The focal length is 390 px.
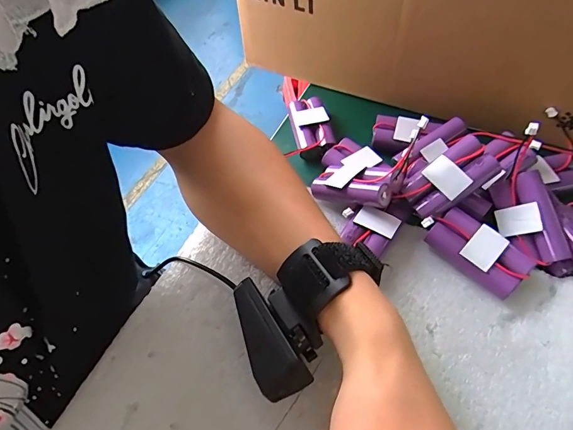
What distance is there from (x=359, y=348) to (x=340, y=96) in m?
0.300

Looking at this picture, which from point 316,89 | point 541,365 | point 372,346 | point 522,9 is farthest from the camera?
point 316,89

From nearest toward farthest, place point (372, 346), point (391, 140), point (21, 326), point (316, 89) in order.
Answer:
point (372, 346)
point (21, 326)
point (391, 140)
point (316, 89)

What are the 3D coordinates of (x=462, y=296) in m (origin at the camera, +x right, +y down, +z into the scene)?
(0.124, 0.057, 0.278)

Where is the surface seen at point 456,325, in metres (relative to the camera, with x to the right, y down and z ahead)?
(0.114, 0.074, 0.264)

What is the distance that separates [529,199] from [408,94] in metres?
0.161

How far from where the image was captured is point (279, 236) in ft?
0.791

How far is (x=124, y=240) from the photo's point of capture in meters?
0.303

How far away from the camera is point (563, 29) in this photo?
278mm

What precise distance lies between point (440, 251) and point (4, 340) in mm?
280

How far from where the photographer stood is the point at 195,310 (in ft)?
0.904

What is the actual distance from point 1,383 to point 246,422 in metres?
0.136

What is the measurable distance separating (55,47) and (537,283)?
33.1 centimetres

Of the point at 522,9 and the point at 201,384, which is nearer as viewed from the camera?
the point at 201,384

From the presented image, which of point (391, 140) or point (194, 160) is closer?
point (194, 160)

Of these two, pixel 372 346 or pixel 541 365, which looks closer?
pixel 372 346

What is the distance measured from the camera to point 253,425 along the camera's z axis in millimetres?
235

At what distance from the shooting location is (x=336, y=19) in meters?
0.346

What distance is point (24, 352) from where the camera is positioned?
0.227m

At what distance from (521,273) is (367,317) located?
0.141 meters

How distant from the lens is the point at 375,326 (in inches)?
7.29

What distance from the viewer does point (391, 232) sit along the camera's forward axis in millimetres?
283

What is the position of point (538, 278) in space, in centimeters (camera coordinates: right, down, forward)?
(17.8, 4.5, 27.9)
